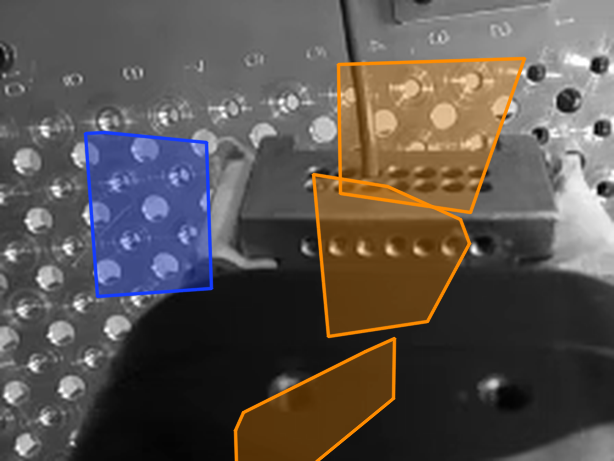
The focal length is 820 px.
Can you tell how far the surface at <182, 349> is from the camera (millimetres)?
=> 81 mm
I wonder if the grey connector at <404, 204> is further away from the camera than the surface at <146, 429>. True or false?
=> true
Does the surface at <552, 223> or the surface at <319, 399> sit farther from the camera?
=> the surface at <552, 223>
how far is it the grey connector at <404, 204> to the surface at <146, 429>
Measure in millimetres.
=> 53 mm
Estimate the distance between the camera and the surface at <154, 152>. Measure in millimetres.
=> 280 mm
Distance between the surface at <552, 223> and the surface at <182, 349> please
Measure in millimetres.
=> 55 mm
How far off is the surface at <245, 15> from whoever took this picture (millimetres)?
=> 268 mm
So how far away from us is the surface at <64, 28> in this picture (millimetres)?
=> 276 mm
